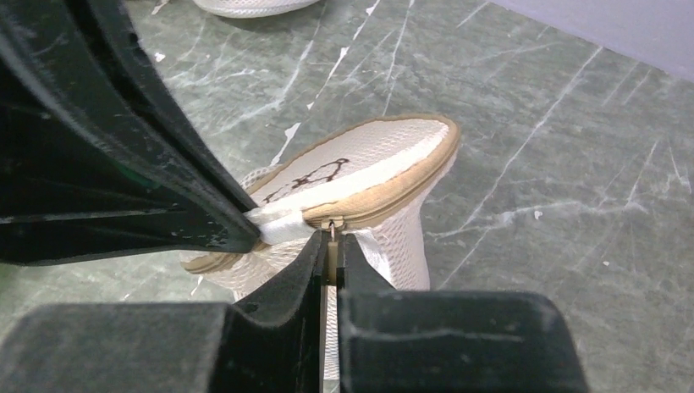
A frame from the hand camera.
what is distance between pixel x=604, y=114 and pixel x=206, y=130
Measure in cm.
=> about 43.9 cm
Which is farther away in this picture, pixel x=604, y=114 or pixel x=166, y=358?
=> pixel x=604, y=114
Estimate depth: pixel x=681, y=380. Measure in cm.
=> about 31.3 cm
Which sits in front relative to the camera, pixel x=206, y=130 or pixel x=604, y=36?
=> pixel x=206, y=130
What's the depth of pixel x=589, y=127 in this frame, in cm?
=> about 40.3 cm
